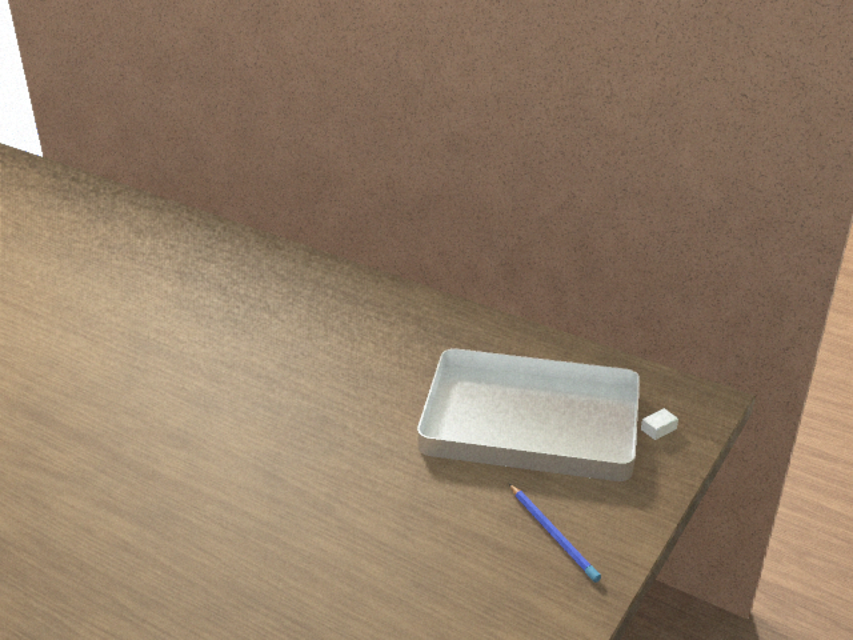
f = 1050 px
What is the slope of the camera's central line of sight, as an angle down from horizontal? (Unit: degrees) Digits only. 34
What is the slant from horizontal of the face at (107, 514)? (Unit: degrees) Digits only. 0
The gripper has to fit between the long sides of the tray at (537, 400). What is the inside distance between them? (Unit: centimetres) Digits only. 16
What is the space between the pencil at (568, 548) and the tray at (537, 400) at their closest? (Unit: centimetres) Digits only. 3
